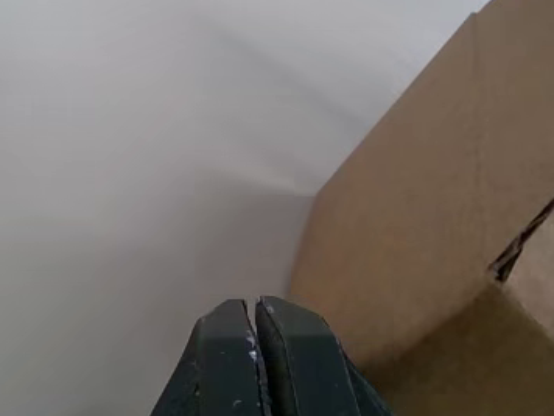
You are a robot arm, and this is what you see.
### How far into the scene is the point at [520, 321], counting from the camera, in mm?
67

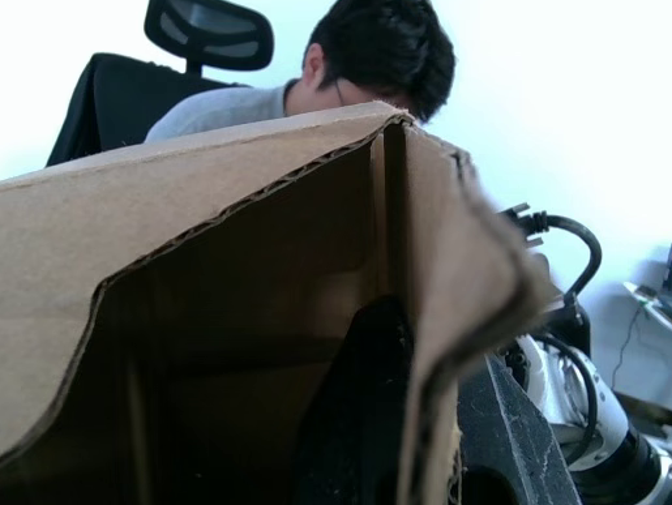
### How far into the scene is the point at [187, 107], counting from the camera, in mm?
916

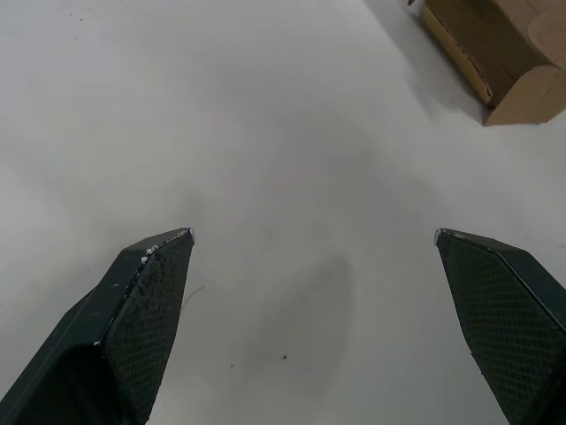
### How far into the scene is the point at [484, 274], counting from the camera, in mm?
77

